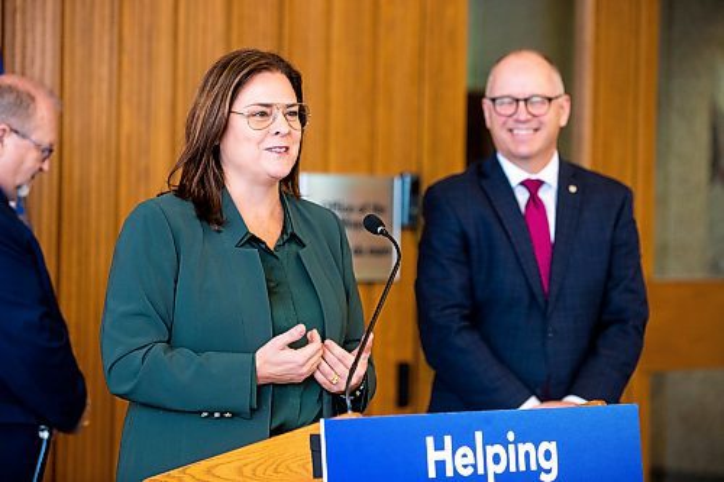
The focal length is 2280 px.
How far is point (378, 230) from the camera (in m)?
4.332
